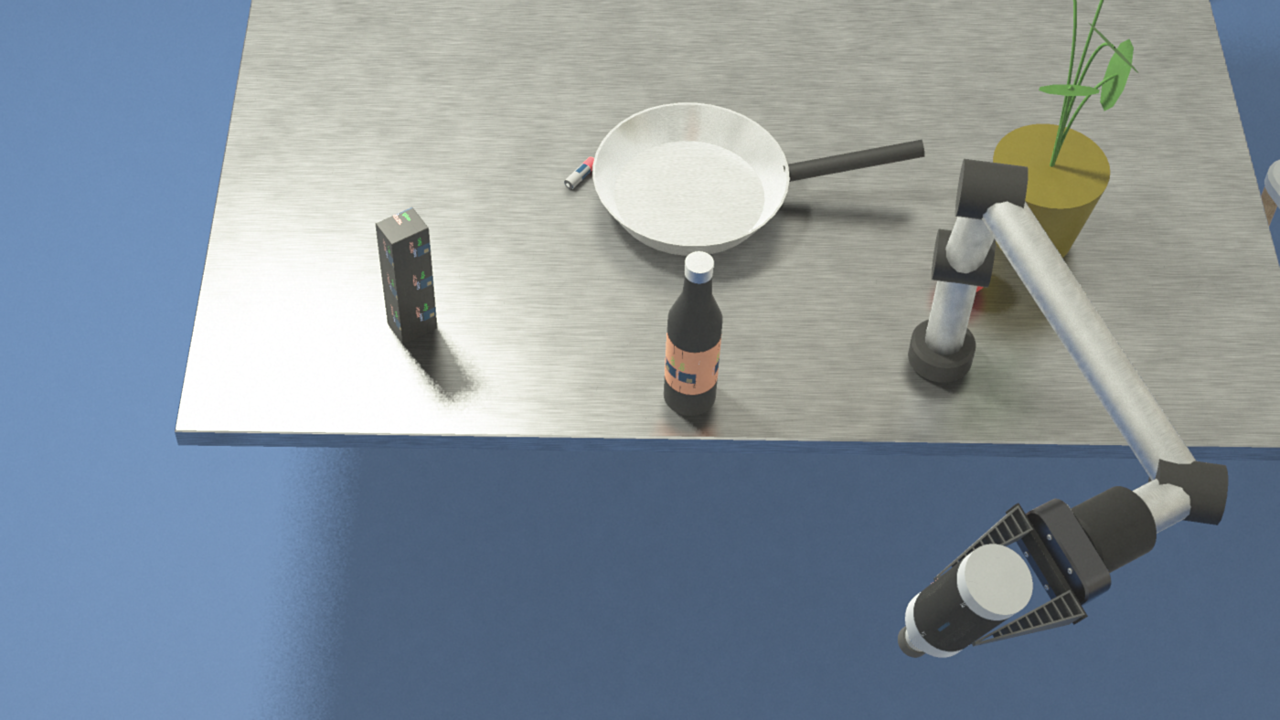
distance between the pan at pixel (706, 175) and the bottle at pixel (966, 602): 1.0m
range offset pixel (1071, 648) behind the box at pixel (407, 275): 0.7m
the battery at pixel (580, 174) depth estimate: 2.5m
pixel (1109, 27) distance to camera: 2.7m
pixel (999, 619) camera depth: 1.6m
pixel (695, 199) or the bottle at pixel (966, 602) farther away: pixel (695, 199)
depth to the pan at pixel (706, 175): 2.5m
